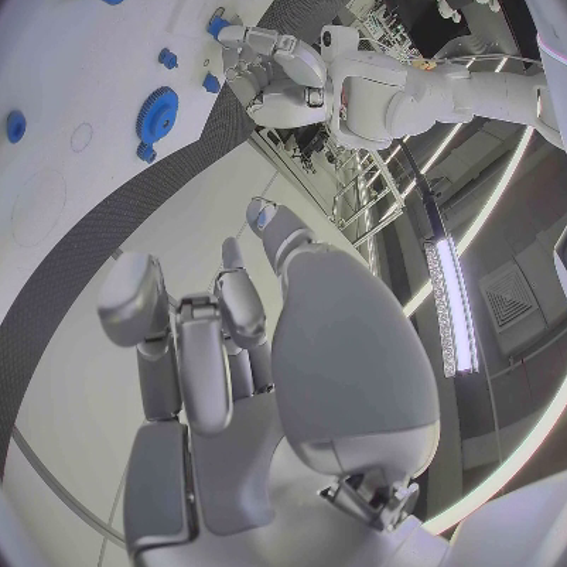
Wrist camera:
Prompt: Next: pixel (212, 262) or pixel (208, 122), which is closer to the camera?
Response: Pixel (208, 122)

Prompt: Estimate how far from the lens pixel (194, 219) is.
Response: 101.9 centimeters

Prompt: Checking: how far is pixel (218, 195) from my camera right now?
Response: 112.0 centimeters

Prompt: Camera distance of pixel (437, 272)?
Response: 52.7 centimeters

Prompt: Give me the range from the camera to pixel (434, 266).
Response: 53.6 centimeters

